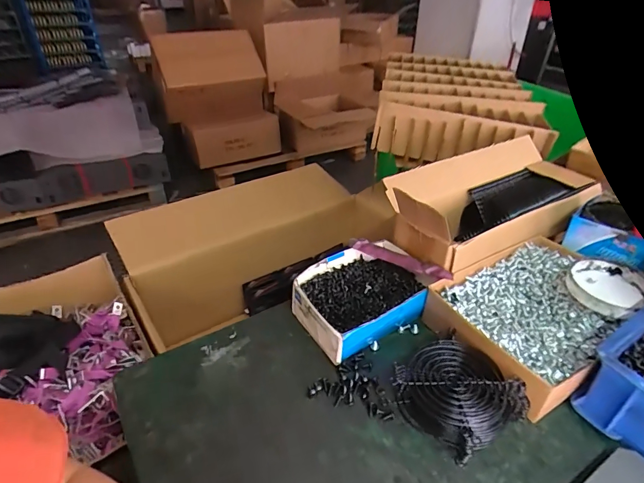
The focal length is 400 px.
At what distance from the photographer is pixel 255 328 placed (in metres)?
0.48

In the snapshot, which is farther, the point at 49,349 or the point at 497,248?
the point at 49,349

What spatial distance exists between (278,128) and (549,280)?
2.06m

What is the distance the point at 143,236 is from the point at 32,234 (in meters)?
1.27

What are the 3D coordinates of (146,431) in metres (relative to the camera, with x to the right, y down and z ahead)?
(-0.162, 0.176, 0.370)

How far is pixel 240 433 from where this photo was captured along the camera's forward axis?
374 millimetres

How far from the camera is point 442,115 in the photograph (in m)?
0.71

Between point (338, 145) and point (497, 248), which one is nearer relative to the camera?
point (497, 248)

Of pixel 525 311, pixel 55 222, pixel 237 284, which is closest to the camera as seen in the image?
pixel 525 311

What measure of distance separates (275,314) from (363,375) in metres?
0.14

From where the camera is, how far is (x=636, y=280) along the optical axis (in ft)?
1.51

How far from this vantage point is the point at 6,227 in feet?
5.79

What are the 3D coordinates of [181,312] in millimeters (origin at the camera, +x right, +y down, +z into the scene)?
(-303, 152, 860)

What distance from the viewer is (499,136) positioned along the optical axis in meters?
0.70

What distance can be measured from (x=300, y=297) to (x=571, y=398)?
295 mm

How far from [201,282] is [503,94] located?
29.43 inches

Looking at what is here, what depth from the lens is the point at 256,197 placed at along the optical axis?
939 millimetres

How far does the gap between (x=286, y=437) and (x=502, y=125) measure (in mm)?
610

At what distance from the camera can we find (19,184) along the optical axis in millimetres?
1654

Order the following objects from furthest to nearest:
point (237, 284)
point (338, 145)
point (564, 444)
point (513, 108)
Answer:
1. point (338, 145)
2. point (237, 284)
3. point (513, 108)
4. point (564, 444)

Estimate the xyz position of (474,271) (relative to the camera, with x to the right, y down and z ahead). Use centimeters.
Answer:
(18.7, 3.6, 49.2)

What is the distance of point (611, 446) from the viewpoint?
365 millimetres

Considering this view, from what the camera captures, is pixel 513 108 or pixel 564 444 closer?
pixel 564 444
